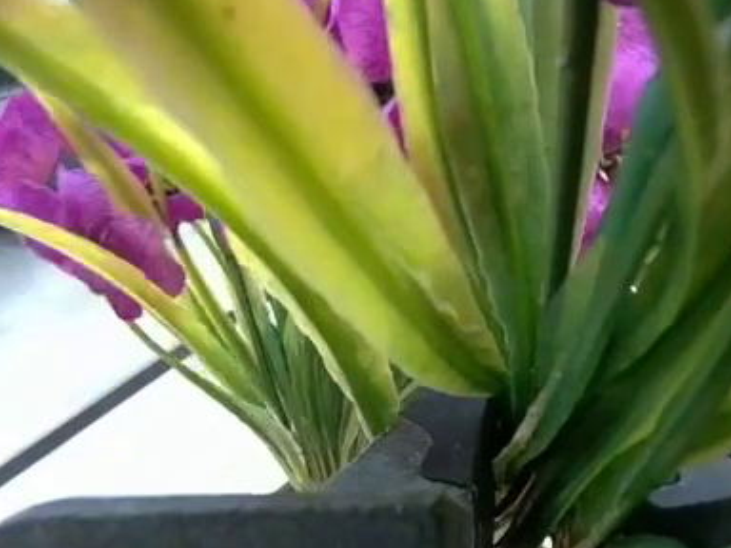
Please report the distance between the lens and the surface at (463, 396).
About 3.2 inches from the camera.
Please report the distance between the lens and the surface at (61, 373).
About 77.4 inches from the camera.
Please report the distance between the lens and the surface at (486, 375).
About 3.4 inches from the camera.
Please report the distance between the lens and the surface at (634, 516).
About 2.2 inches from the camera.
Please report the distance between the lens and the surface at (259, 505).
About 1.5 inches from the camera.
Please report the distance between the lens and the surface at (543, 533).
About 3.3 inches from the camera.
